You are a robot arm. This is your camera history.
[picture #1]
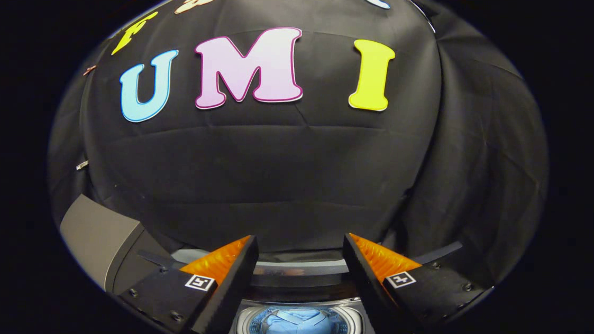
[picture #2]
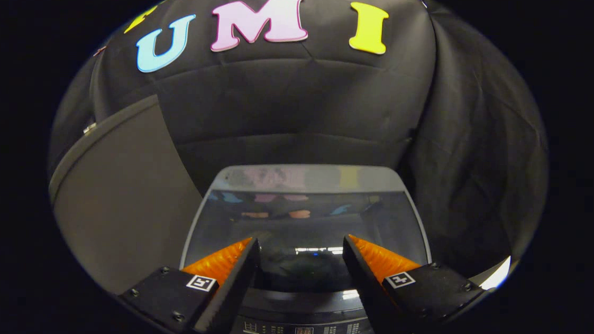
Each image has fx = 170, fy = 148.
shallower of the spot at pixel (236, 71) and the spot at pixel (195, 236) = spot at pixel (195, 236)
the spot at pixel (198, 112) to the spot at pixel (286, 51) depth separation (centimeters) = 12
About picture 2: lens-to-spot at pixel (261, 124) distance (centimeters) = 67
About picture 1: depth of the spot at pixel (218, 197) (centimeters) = 64
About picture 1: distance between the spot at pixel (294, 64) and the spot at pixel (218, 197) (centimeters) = 62
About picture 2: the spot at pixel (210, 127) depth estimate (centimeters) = 66
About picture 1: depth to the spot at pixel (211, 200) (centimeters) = 65
